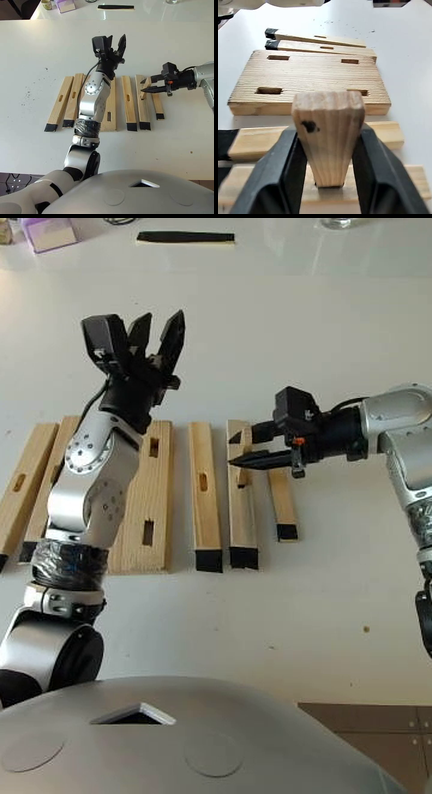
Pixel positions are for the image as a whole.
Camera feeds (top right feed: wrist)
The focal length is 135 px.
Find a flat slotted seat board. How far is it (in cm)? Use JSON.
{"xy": [310, 80], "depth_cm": 19.7}
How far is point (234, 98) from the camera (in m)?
0.17
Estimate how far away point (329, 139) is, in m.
0.07
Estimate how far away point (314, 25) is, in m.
0.37
